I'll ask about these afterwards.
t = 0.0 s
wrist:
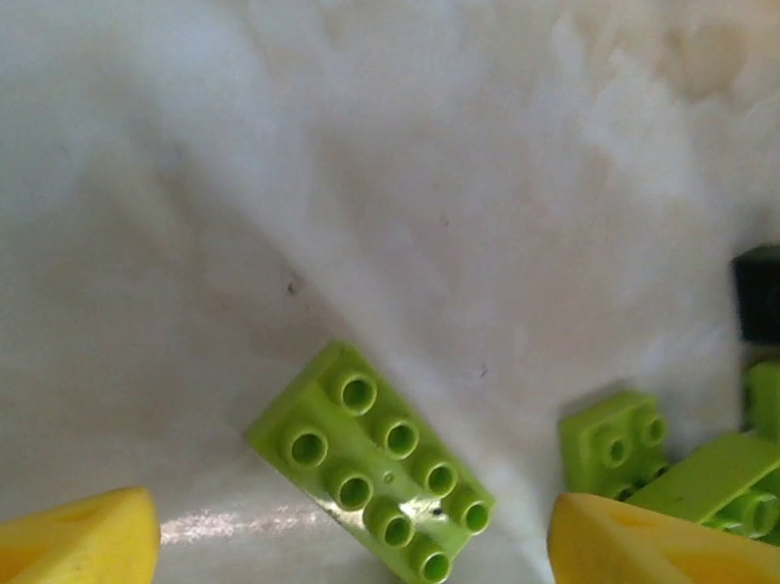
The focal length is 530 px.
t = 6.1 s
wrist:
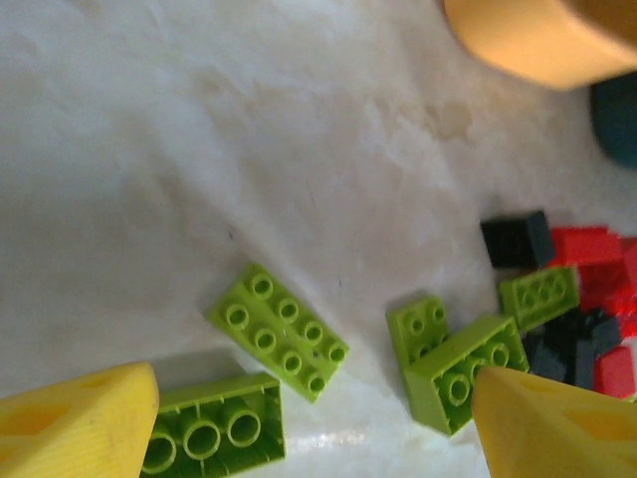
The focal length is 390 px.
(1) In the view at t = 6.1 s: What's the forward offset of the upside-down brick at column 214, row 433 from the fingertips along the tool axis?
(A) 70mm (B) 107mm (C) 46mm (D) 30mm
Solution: (D)
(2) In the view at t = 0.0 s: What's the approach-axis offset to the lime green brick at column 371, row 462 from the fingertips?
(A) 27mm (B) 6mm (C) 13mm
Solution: (A)
